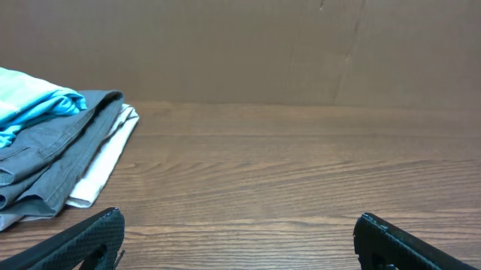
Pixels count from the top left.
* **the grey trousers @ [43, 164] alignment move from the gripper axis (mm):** 226 left, 79 down
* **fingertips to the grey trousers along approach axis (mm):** 162
